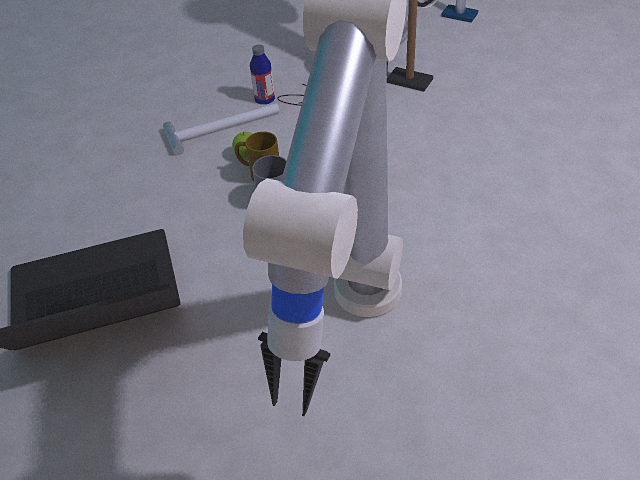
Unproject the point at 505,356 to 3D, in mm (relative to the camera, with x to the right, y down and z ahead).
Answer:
(333, 209, 1246)

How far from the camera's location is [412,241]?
1.456 metres

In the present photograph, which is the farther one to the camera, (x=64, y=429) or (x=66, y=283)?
(x=66, y=283)

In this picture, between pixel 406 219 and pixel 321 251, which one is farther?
pixel 406 219

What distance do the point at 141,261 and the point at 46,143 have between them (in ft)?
1.774

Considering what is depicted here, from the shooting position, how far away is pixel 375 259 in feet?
4.076

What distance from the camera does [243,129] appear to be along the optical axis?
5.769 ft

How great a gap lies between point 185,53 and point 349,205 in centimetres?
138.7

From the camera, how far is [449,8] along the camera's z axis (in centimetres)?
209.6

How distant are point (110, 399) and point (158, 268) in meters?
0.301

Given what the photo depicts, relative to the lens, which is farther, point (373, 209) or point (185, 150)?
point (185, 150)

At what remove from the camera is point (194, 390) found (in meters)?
1.233

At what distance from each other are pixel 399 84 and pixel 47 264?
3.258 feet

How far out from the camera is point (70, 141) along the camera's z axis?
1.764 m

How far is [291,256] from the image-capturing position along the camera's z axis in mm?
800

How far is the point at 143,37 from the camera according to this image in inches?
82.97

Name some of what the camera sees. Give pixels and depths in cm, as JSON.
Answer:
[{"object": "hammer", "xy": [214, 126], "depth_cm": 174.1}, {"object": "laptop", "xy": [88, 286], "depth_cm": 140.1}]

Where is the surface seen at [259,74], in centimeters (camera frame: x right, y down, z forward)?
(-15.4, -42.1, 176.3)
